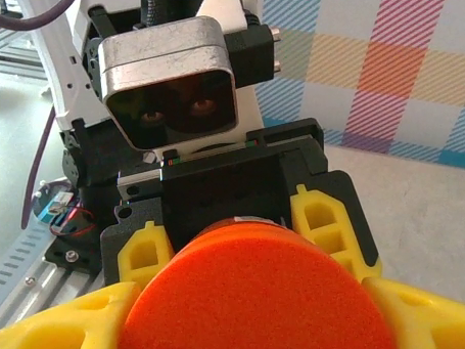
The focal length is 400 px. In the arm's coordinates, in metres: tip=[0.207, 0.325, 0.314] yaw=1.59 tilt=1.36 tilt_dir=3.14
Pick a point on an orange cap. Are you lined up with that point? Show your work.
Orange cap: pixel (253, 315)
Where the gripper would land if lowered straight down: (231, 309)
Error right in the image ≈ 0.002 m
Error up in the image ≈ -0.013 m
Image right, in the arm's axes = (cos(yaw), sin(yaw)) = (cos(1.59), sin(1.59)) = (-0.019, 1.000)
Image up, in the arm's axes = (-sin(yaw), cos(yaw)) = (-1.000, -0.019)
Move = error right * image right + error up * image up = 0.002 * (-0.019, 1.000) + (-0.013) * (-1.000, -0.019) = (0.013, 0.002) m
New position = tip + move = (0.207, 0.325) + (0.013, 0.002) = (0.220, 0.327) m
Length of the move = sqrt(0.013^2 + 0.002^2) = 0.013 m
Lined up (within 0.02 m)? 0.013 < 0.02, so yes
